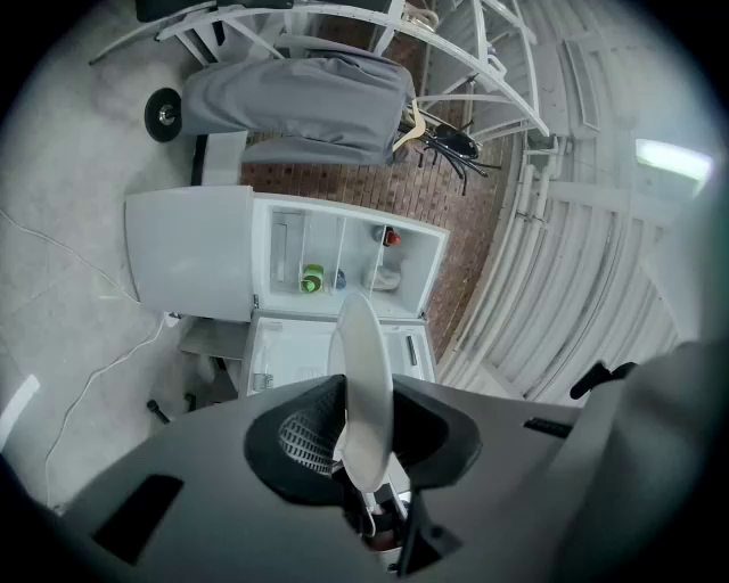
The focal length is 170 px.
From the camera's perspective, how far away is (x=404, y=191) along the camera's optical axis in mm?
1102

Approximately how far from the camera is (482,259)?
4.857 ft

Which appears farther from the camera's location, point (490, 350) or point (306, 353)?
point (490, 350)

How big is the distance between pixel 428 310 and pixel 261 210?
1515 millimetres

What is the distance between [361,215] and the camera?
61.5 cm

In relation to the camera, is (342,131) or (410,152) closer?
(342,131)

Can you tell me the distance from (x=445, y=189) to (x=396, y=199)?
430mm

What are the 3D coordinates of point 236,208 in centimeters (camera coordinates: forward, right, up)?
(44.8, -40.5, 26.4)

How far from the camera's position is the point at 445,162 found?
1055 mm

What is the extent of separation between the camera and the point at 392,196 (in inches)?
43.36

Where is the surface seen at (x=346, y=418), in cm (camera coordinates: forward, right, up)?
(10.2, -1.1, -8.8)

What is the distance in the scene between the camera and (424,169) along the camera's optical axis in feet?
3.462

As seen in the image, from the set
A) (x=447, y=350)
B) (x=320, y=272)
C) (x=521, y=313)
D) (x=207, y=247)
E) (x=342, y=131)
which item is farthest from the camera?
(x=447, y=350)

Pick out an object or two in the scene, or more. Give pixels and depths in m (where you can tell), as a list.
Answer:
- fridge (343,265): 1.113 m
- plate (365,377)

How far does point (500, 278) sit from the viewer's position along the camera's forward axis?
1.310 m

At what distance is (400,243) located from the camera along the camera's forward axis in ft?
3.375

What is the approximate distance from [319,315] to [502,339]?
192.7 cm

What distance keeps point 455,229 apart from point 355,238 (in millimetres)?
869
